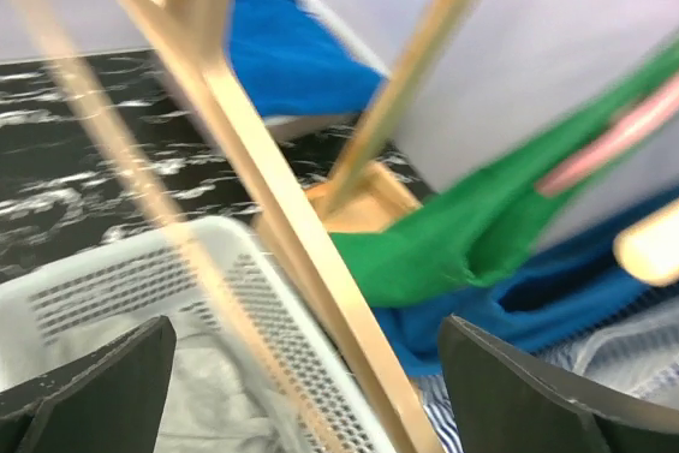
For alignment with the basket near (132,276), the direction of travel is left.
